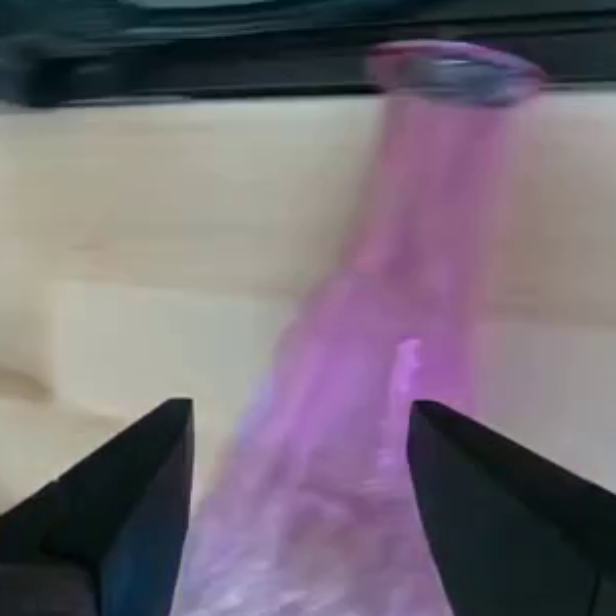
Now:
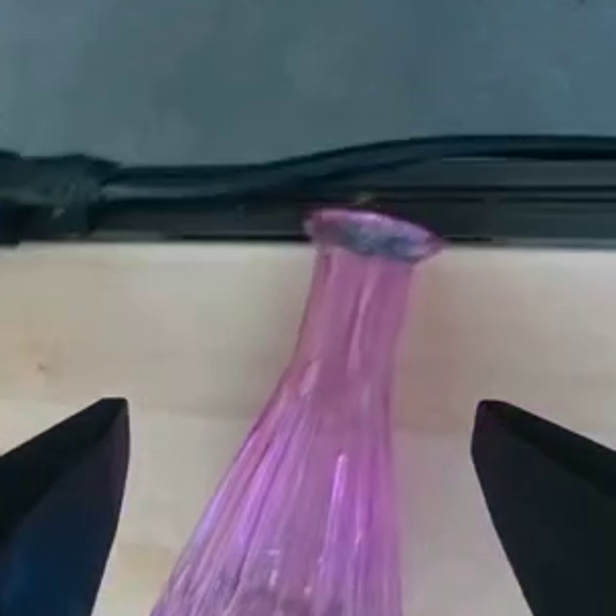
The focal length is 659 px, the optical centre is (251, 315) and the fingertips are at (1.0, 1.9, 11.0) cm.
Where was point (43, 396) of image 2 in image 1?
[94, 278]
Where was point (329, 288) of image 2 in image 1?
[401, 145]
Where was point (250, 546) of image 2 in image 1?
[300, 439]
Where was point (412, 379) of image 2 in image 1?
[501, 253]
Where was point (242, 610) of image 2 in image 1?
[293, 503]
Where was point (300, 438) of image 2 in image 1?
[364, 321]
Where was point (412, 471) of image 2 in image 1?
[497, 357]
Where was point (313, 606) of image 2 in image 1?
[374, 499]
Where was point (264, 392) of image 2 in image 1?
[324, 272]
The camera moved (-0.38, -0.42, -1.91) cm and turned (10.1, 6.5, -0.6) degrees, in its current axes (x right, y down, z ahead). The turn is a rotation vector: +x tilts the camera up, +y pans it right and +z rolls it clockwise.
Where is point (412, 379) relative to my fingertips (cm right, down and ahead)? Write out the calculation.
Match in image 1: (501, 253)
Lens distortion: small
Without the rotation = (501, 253) rotated by (-10.1, -6.5, 0.6) degrees = (418, 372)
Parallax in y = 372 - 379 = -7 px, too small to triangulate
Estimated depth ≈ 18.0 cm
Right of the camera = (x - centre x) × depth / focal length = (412 - 251) × 18.0 / 659 = 4.4 cm
Down from the camera = (y - centre y) × depth / focal length = (379 - 315) × 18.0 / 659 = 1.7 cm
From the fingertips = (right, down, depth) - fingertips = (4.4, 1.7, 18.0) - (1.0, 1.9, 11.0) = (3.4, -0.2, 7.0) cm
Between the fingers? no
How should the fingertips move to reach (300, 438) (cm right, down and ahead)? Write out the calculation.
Match in image 1: (364, 321)
Lens distortion: small
Without the rotation = (364, 321) rotated by (-10.1, -6.5, 0.6) degrees = (289, 439)
Parallax in x = 289 - 300 = -11 px
Pixels from centre = 289 - 251 = 38 px
Depth = (focal length × move right - pixels from centre × move ahead) / parallax = (659 × (-0.38) - 38 × (-1.91)) / (-11) = (-250.42 - (-72.58)) / (-11) = -177.84 / (-11) = 16.2 cm
Right of the camera = (x - centre x) × depth / focal length = (300 - 251) × 16.2 / 659 = 1.2 cm
Down from the camera = (y - centre y) × depth / focal length = (438 - 315) × 16.2 / 659 = 3.0 cm
From the fingertips = (right, down, depth) - fingertips = (1.2, 3.0, 16.2) - (1.0, 1.9, 11.0) = (0.2, 1.1, 5.2) cm
Between the fingers? no
